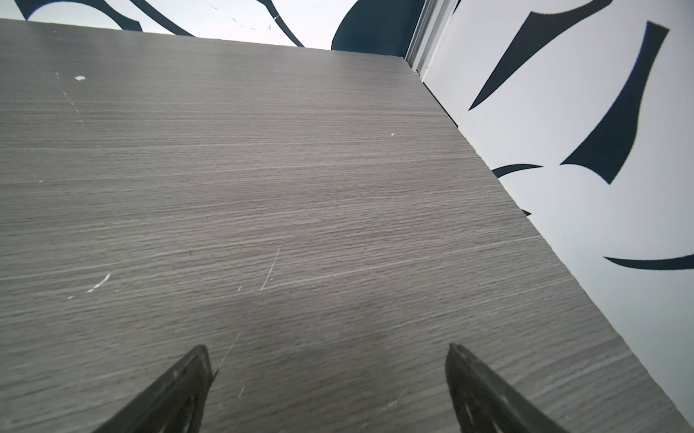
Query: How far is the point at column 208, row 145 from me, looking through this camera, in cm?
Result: roughly 21.7 centimeters
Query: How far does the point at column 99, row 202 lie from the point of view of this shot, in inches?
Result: roughly 6.6 inches
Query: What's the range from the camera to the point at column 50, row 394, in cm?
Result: roughly 11.1 centimeters
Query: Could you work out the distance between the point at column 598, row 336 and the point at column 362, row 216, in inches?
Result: roughly 7.5 inches
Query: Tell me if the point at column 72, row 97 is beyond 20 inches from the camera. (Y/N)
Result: N
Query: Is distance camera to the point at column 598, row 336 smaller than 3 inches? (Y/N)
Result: N
